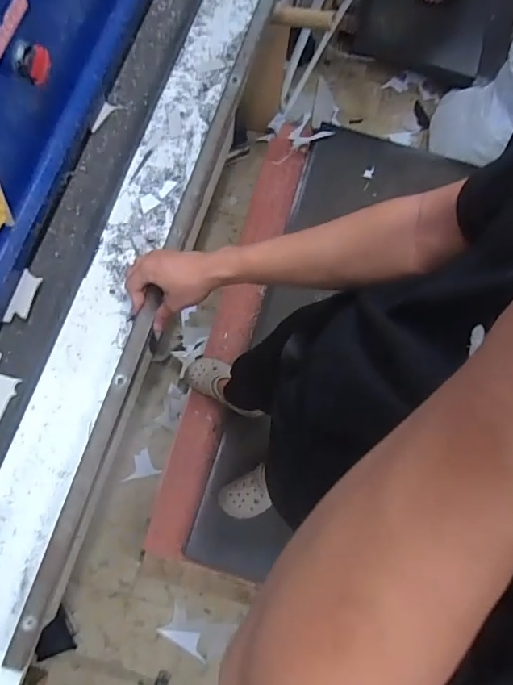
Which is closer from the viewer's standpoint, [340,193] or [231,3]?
[231,3]

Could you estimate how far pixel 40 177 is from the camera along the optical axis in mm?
594

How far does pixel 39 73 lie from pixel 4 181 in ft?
0.403

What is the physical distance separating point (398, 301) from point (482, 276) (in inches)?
3.95

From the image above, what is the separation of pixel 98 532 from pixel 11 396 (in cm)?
110.7

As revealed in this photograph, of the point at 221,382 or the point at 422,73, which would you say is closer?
the point at 221,382

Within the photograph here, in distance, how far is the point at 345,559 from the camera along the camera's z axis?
0.513ft

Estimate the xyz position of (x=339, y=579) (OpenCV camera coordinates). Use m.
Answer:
(0.028, 0.081, 0.156)

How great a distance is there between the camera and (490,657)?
163mm

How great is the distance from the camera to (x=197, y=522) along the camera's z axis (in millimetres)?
1351

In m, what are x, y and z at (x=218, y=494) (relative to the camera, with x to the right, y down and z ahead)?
(-0.116, 0.464, 1.397)

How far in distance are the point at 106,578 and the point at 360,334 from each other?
1.430 m

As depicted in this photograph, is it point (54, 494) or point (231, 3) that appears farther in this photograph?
point (231, 3)

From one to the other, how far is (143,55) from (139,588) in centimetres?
148.5

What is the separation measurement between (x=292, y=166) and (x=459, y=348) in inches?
63.25

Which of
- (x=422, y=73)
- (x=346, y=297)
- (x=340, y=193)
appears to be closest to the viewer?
(x=346, y=297)

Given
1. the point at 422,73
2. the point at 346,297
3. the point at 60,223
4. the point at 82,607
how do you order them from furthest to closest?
the point at 422,73 → the point at 82,607 → the point at 60,223 → the point at 346,297

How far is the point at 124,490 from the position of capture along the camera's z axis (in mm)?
1558

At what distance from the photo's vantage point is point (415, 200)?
0.463 meters

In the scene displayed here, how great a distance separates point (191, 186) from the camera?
0.687 meters

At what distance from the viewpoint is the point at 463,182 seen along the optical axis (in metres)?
0.430

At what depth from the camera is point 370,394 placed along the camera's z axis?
0.378 meters

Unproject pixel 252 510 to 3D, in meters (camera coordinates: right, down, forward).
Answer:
(-0.012, 0.502, 1.370)
